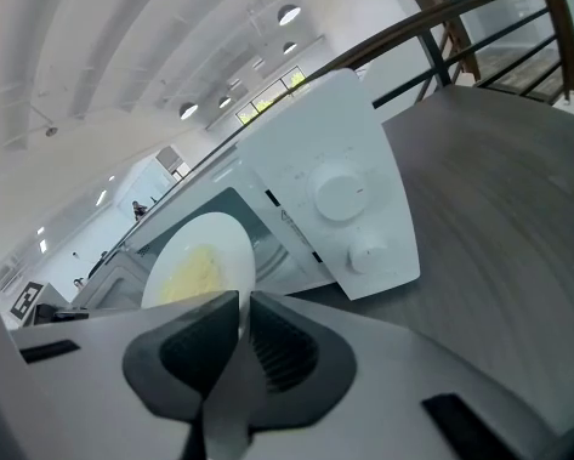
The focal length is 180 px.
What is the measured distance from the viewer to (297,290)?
311mm

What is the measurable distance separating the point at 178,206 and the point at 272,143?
0.504 feet

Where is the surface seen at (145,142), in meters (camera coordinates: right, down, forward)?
(-3.681, -2.265, 3.556)

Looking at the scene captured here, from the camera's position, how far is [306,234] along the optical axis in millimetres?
184

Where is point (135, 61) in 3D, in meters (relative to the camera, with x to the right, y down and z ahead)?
(-2.891, -3.379, 1.925)

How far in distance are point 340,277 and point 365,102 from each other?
0.606 ft

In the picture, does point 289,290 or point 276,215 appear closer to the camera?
point 276,215

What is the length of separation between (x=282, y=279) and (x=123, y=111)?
570.8cm

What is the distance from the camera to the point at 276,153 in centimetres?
12.8

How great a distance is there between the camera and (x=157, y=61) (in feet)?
7.77

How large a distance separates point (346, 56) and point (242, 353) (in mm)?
948

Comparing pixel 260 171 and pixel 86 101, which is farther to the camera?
pixel 86 101

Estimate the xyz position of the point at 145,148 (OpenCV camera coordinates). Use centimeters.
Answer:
(-362.4, -206.6, 354.0)

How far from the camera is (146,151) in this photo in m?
3.59

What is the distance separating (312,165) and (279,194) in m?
0.04

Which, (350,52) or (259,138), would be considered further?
(350,52)

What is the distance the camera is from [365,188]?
0.461 ft

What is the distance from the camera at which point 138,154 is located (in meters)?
3.38

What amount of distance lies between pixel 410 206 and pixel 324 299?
22.0 cm

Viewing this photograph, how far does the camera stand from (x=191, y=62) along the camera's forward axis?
318.8 cm

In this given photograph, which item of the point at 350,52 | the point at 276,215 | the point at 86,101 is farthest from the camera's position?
the point at 86,101

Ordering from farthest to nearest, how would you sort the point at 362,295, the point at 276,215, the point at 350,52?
the point at 350,52
the point at 362,295
the point at 276,215

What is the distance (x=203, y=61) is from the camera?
344.3 centimetres
